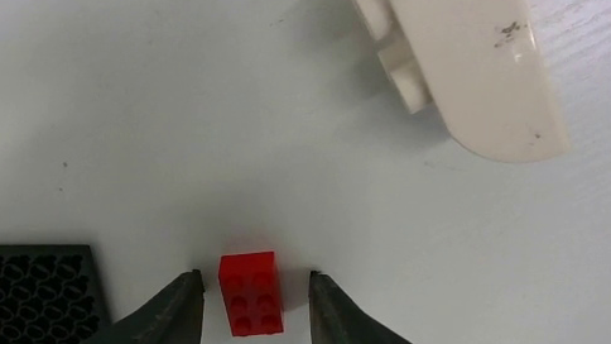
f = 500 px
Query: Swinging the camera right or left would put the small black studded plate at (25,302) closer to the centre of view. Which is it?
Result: Left.
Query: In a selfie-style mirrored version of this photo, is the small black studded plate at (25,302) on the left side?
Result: No.
